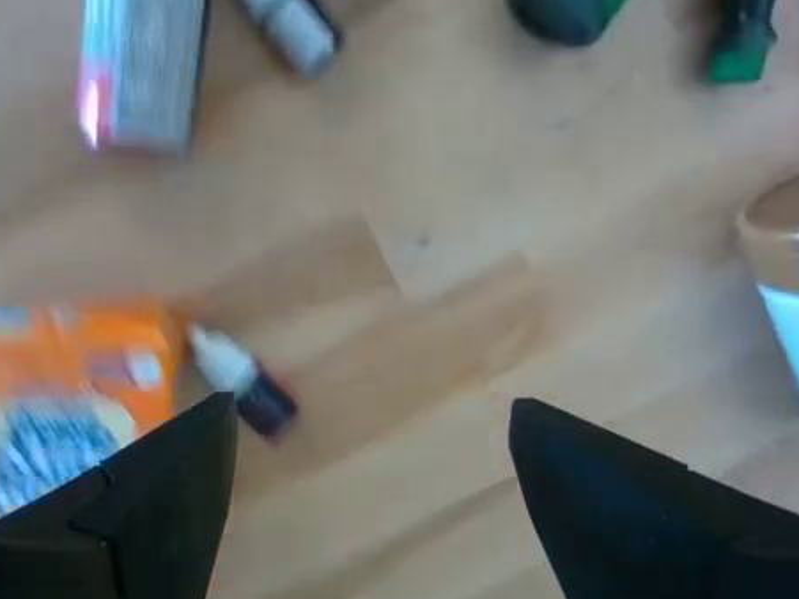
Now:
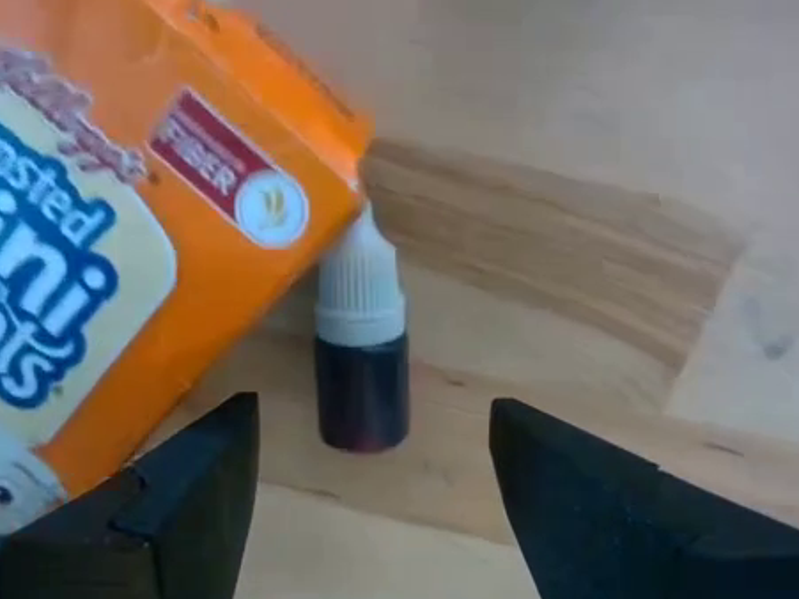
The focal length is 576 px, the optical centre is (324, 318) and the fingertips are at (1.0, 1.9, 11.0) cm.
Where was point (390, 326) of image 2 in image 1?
[249, 376]
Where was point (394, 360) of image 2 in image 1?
[262, 384]
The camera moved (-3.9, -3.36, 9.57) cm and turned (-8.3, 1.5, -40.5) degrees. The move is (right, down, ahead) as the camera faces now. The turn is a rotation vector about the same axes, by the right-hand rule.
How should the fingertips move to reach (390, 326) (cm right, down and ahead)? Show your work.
In image 1: (249, 376)
Lens distortion: small
Corrected for the turn = (249, 376) rotated by (8.3, -1.5, 40.5) degrees = (243, 231)
Parallax in x = 243 - 390 = -147 px
Pixels from centre = 243 - 324 = -81 px
Depth = (focal length * move right - pixels from centre * move ahead) / parallax = (576 * (-3.9) - (-81) * 9.57) / (-147) = (-2246.4 - (-775.17)) / (-147) = -1471.23 / (-147) = 10.0 cm
Right of the camera = (x - centre x) * depth / focal length = (390 - 324) * 10.0 / 576 = 1.1 cm
Down from the camera = (y - centre y) * depth / focal length = (326 - 318) * 10.0 / 576 = 0.1 cm
Offset = (right, down, depth) - fingertips = (1.1, 0.1, 10.0) - (1.0, 1.9, 11.0) = (0.1, -1.8, -1.0) cm
If I closed now, would that point be between the fingertips? no
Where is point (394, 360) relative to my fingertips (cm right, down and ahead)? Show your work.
In image 1: (262, 384)
Lens distortion: small
Corrected for the turn = (262, 384) rotated by (8.3, -1.5, 40.5) degrees = (248, 246)
Parallax in x = 248 - 394 = -146 px
Pixels from centre = 248 - 324 = -76 px
Depth = (focal length * move right - pixels from centre * move ahead) / parallax = (576 * (-3.9) - (-76) * 9.57) / (-146) = (-2246.4 - (-727.32)) / (-146) = -1519.08 / (-146) = 10.4 cm
Right of the camera = (x - centre x) * depth / focal length = (394 - 324) * 10.4 / 576 = 1.3 cm
Down from the camera = (y - centre y) * depth / focal length = (360 - 318) * 10.4 / 576 = 0.8 cm
Offset = (right, down, depth) - fingertips = (1.3, 0.8, 10.4) - (1.0, 1.9, 11.0) = (0.3, -1.1, -0.6) cm
If I closed now, would that point be between the fingertips? maybe
